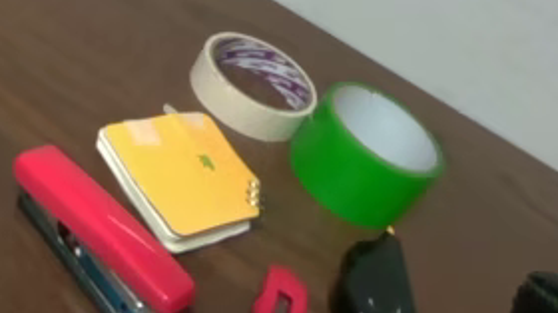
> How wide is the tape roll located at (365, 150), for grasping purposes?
8.0cm
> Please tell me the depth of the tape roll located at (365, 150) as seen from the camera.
38.4cm
